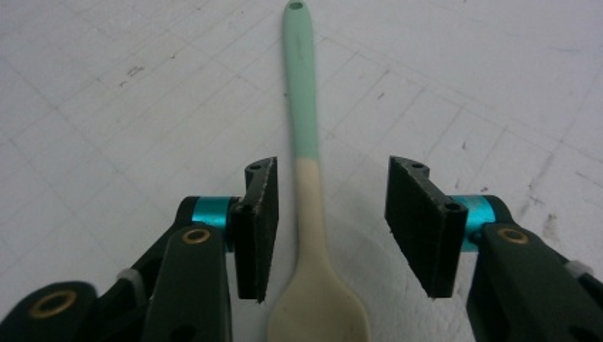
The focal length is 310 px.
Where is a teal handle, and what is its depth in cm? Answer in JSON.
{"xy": [297, 22], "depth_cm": 17.3}
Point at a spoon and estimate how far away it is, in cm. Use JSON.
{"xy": [319, 314], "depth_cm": 10.2}
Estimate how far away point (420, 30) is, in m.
0.166
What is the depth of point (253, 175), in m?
0.086
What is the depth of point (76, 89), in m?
0.158
